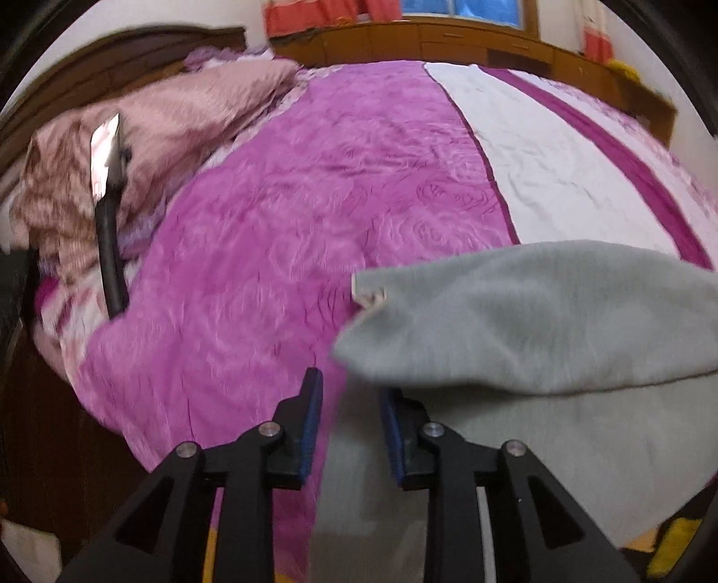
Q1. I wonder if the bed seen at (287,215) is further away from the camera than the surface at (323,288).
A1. yes

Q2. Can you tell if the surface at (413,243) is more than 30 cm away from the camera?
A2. no

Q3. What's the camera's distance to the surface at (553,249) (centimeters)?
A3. Somewhere near 12.5 cm.

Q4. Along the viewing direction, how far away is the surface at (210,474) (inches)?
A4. The surface at (210,474) sits about 2.4 in away.

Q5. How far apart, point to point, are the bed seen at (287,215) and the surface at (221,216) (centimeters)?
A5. About 8.2 cm.

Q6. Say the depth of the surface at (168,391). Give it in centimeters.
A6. 14.2 cm from the camera.

